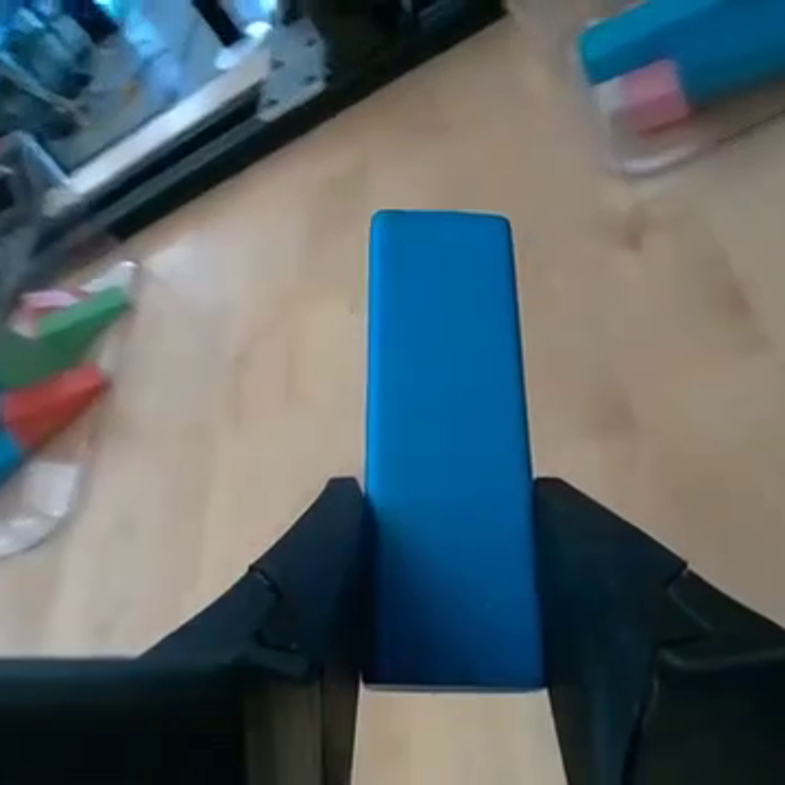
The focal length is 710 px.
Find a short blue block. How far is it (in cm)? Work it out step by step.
Position in the image: (445, 380)
Edge pixels: (367, 451), (528, 449)
Size in the image = sqrt((528 - 367)**2 + (451 - 449)**2) = 161 px
Real size ~ 2.3 cm
Depth = focal length * real size / size in the image = 710 * 2.3 / 161 = 10.1 cm
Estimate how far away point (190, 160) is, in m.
0.522
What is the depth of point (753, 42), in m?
0.265
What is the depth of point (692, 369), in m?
0.235
